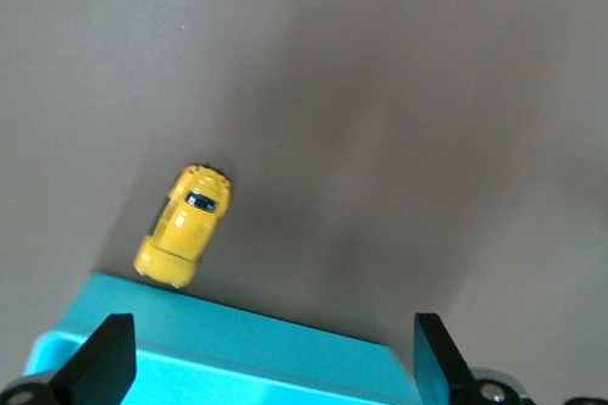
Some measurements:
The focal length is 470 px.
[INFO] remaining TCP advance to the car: 21.1 cm
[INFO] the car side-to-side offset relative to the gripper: left 8.5 cm
